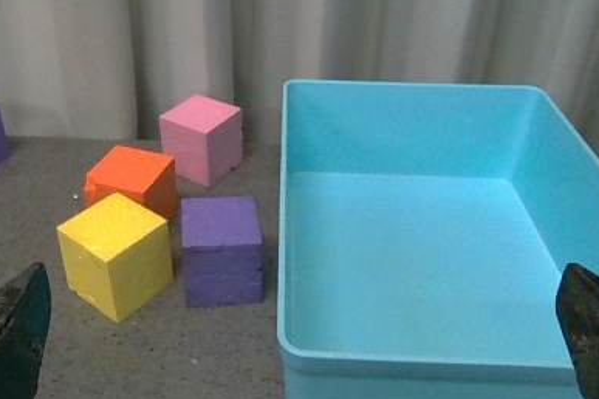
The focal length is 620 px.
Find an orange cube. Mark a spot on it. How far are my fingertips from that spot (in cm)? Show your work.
Where the fingertips would meet: at (289, 280), depth ≈ 10.0 cm
Orange cube: at (138, 173), depth ≈ 52.4 cm
Ahead = object depth - fingertip depth = 52.4 - 10.0 = 42.4 cm
Right of the fingertips ≈ -9.5 cm
Down from the fingertips ≈ 0.5 cm
Straight-line distance = sqrt(ahead^2 + right^2 + down^2) = sqrt(42.4^2 + (-9.5)^2 + 0.5^2) = 43.5 cm
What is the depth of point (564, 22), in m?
0.617
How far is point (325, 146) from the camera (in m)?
0.620
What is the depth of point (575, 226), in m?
0.484
